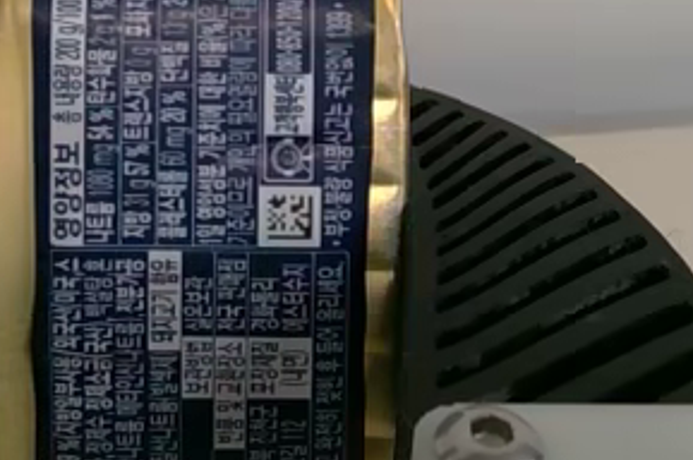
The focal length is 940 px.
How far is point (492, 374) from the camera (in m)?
0.082
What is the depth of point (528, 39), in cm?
44.1
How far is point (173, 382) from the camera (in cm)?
10.0
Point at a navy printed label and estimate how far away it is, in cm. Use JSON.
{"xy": [202, 46], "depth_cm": 9.8}
